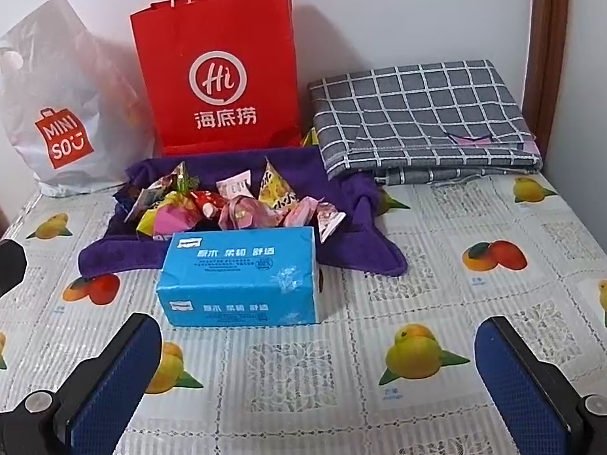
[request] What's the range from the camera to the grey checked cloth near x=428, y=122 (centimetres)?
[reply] ~61.7cm.
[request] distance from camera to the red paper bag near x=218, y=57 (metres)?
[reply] ~0.533m.
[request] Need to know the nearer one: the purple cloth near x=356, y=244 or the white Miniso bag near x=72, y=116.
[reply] The purple cloth.
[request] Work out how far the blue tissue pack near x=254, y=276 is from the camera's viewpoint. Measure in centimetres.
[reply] ~36.9cm.
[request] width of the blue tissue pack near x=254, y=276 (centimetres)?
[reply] ~9.9cm.
